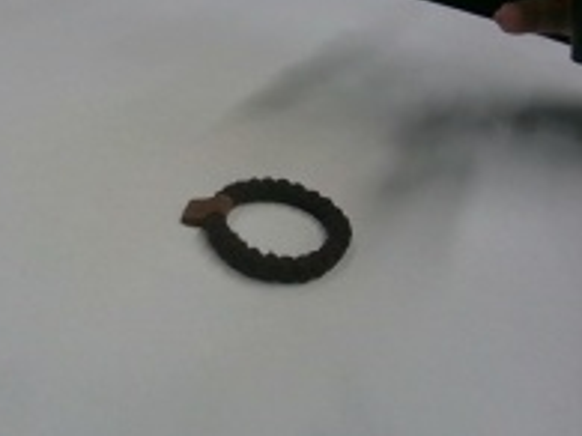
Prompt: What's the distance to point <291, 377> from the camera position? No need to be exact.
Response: 8 in.

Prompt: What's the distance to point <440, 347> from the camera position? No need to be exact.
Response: 9 in.

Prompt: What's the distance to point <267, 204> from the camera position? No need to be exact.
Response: 11 in.

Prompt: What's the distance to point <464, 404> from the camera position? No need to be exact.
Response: 8 in.

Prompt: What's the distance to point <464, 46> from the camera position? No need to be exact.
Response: 20 in.

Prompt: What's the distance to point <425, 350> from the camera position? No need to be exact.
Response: 9 in.

